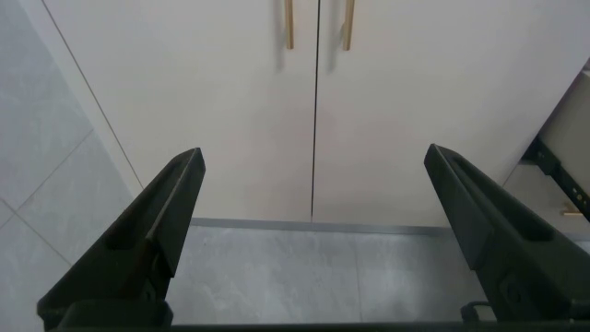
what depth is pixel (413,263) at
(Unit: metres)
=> 0.828 metres
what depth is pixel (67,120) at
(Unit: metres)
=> 0.544 metres
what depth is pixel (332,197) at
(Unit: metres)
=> 0.736 metres
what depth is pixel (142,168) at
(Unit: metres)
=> 0.684 metres
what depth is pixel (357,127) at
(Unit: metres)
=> 0.582 metres
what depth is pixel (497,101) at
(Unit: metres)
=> 0.525 metres
